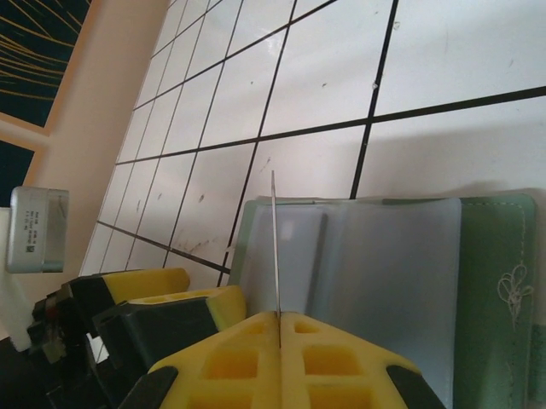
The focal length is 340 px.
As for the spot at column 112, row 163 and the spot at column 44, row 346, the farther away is the spot at column 112, row 163.
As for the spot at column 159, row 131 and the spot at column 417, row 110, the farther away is the spot at column 159, row 131.
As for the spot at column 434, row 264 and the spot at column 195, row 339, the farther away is the spot at column 195, row 339.
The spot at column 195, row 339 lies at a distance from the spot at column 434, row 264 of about 10.8 centimeters.
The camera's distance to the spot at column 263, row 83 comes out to 27.4 centimeters.
